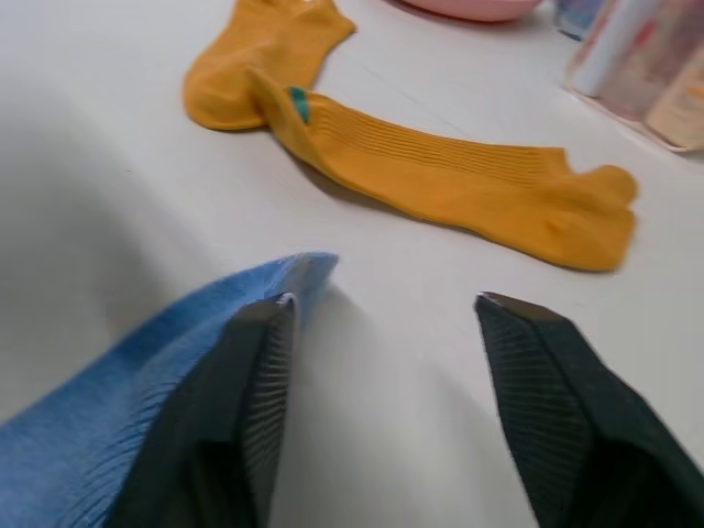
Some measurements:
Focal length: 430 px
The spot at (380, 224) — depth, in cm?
roughly 19.3 centimeters
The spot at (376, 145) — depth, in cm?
roughly 22.4 centimeters
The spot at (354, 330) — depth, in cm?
roughly 15.1 centimeters
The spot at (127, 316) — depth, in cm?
roughly 14.1 centimeters
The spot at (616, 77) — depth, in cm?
roughly 31.2 centimeters
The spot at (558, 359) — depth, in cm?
roughly 6.9 centimeters
